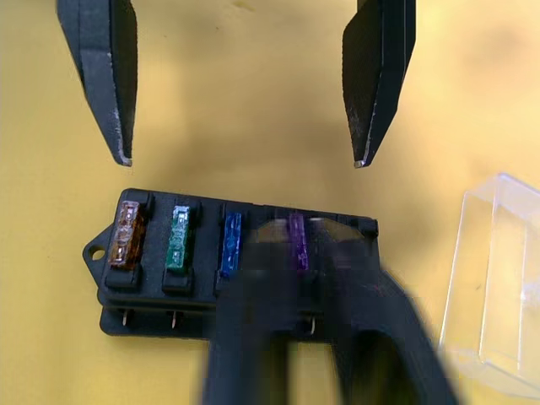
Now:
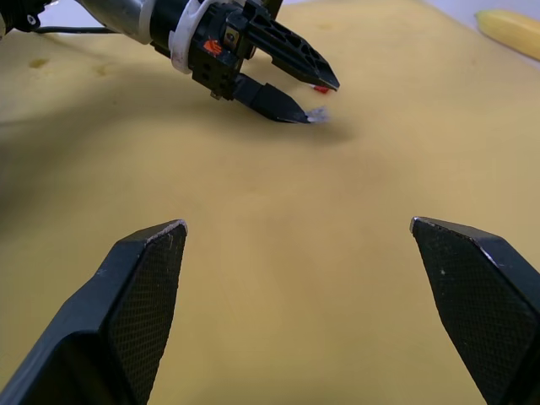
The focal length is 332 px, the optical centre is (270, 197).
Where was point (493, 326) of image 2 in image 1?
on the gripper
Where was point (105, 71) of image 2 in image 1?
out of view
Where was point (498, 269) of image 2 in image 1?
on the gripper
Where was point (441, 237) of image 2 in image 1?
on the gripper
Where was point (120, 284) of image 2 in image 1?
on the gripper
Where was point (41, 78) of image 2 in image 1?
out of view
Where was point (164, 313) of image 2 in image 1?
on the gripper
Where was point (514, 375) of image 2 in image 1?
on the gripper
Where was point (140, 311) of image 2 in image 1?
on the gripper
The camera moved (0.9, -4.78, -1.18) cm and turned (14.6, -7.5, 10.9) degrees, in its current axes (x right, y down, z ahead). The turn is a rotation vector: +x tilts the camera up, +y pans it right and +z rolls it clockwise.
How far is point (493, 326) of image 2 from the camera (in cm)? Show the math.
Match in image 1: it moves with the camera, so can't triangulate
Depth by eye: about 6.7 cm
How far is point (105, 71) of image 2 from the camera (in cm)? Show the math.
Match in image 1: out of view, so can't triangulate
Depth by eye: about 32.7 cm
